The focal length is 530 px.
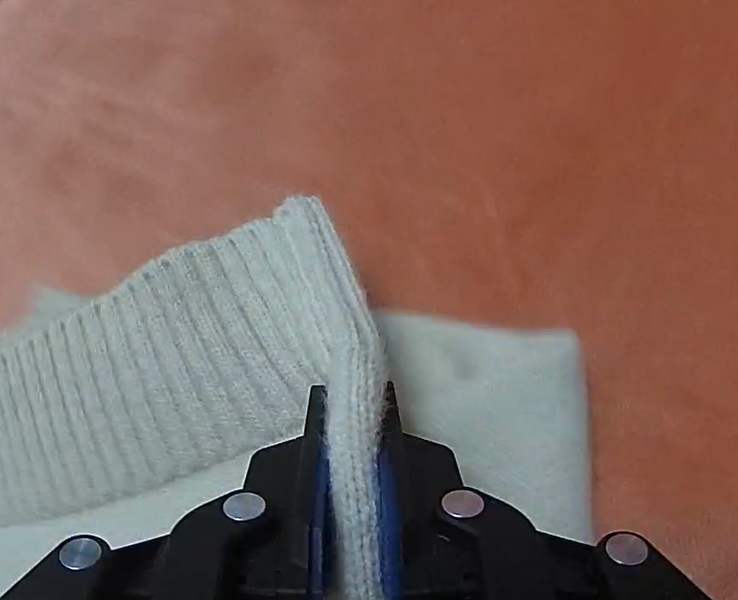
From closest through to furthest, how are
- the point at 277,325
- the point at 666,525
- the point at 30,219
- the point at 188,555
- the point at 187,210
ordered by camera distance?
the point at 188,555
the point at 666,525
the point at 277,325
the point at 187,210
the point at 30,219

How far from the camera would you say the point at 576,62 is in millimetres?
190

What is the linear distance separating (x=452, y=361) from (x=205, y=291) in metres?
0.080

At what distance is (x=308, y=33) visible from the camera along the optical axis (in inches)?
10.28

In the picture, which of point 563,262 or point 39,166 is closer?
point 563,262

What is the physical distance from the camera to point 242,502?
80 millimetres

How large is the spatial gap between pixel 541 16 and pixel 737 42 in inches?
3.70

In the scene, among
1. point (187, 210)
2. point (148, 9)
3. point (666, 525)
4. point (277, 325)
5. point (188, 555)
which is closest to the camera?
point (188, 555)

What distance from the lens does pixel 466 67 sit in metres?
0.208

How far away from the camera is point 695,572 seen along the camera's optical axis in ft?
0.353

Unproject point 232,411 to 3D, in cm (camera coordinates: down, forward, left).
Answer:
(3.3, 14.9, 3.9)

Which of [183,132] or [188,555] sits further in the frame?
[183,132]

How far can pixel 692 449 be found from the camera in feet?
0.399

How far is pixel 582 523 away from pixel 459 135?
14.0cm

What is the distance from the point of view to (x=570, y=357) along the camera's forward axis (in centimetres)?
13.9

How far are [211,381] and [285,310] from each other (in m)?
0.031

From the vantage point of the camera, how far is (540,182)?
171 mm

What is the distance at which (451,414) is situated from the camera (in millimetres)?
136

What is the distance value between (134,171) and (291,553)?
235mm

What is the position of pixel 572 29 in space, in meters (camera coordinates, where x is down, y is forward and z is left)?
(-0.117, 0.201, -0.090)

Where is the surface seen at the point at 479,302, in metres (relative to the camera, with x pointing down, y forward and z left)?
(0.001, 0.159, -0.033)

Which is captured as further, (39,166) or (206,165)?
(39,166)

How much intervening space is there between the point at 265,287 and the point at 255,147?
0.097 meters
